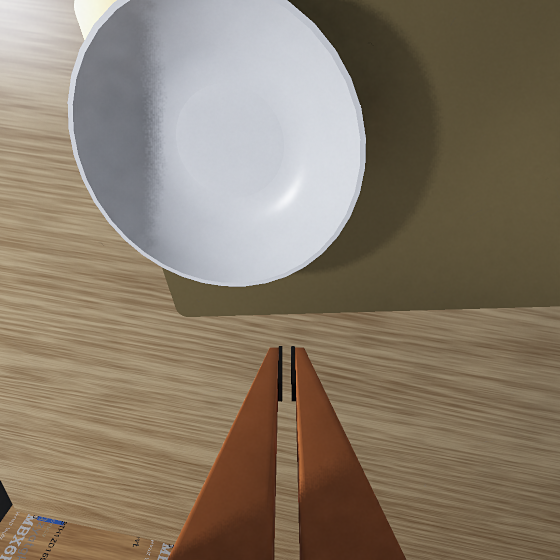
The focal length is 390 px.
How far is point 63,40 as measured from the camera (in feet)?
0.826

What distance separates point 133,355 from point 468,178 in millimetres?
337

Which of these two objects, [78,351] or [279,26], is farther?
[78,351]

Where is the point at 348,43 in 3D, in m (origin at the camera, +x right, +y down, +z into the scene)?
(0.040, -0.138, 0.230)

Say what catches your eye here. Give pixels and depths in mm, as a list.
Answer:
- bowl [217, 135]: 265 mm

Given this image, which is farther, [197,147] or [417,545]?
[417,545]

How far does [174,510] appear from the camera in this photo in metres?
0.555

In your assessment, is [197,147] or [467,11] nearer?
[467,11]

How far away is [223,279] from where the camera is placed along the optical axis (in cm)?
28.1

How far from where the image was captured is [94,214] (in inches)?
12.48

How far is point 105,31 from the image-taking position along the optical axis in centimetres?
20.9

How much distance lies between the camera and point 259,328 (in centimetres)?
35.6

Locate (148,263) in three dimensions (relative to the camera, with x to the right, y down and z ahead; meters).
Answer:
(-0.112, -0.014, 0.335)

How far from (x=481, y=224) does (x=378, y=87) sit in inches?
4.64

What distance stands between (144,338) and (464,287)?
289mm

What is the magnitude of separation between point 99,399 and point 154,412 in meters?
0.064

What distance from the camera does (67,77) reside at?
26.4 centimetres

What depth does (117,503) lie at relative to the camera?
22.34 inches
